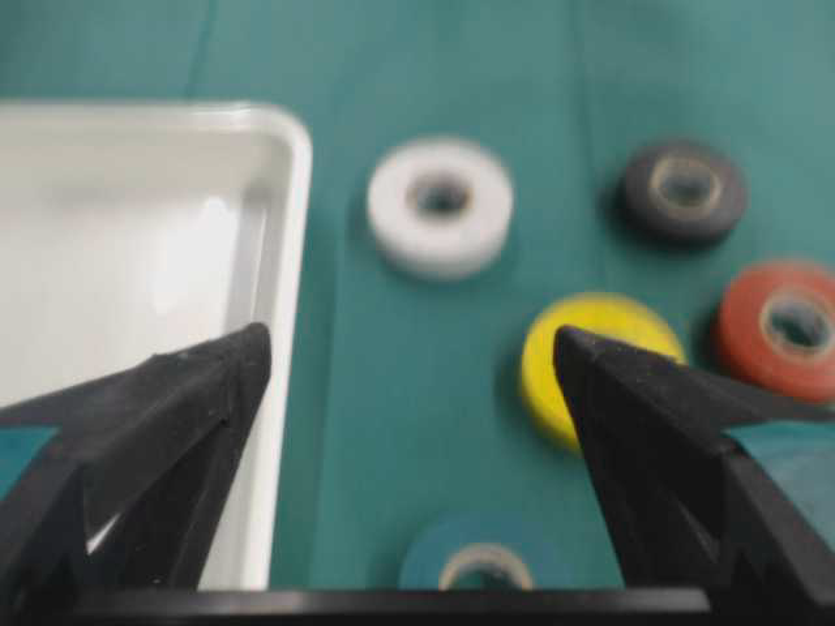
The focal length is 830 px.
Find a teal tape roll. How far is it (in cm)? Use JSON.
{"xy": [502, 547], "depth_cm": 35.4}
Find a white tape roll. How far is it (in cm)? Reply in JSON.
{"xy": [439, 192], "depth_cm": 45.3}
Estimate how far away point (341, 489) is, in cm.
37.1
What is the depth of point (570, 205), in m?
0.459
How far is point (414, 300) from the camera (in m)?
0.425
